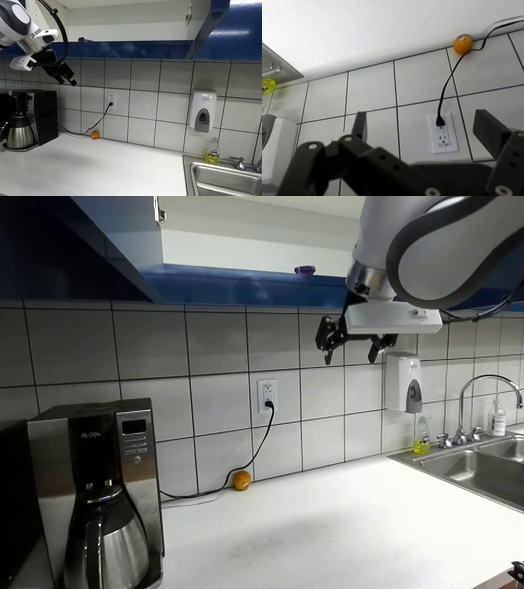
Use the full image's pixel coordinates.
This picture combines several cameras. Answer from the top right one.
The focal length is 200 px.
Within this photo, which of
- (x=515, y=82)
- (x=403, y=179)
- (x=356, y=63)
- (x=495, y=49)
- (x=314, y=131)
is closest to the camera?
(x=403, y=179)

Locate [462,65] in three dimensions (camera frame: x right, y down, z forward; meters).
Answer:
(0.236, -0.111, 0.692)

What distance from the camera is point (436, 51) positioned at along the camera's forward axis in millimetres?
753

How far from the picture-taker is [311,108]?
0.809 meters

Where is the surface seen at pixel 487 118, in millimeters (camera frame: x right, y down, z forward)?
(65, 14, 140)

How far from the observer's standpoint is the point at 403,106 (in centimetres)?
68.9

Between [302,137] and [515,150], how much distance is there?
0.785 metres

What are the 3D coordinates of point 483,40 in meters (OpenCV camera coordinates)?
(0.313, -0.200, 0.705)

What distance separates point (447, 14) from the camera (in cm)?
61.4

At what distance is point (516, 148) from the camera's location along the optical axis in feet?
0.321

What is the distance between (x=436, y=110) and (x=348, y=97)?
0.343 metres

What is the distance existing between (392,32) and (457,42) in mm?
226

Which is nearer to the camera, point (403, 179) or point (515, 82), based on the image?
point (403, 179)

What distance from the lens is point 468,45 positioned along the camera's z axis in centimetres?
68.0

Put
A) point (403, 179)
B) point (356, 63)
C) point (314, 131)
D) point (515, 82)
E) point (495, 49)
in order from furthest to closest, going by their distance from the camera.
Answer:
point (356, 63)
point (314, 131)
point (495, 49)
point (515, 82)
point (403, 179)

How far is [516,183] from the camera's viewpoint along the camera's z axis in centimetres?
7.4

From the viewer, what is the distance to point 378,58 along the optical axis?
77.9 cm

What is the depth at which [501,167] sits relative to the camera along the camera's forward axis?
0.083 metres

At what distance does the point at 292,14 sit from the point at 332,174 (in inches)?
24.10

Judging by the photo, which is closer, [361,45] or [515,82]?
[515,82]

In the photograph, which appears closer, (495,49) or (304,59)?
(495,49)

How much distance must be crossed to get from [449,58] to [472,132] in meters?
0.278

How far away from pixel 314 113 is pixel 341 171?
0.737 m
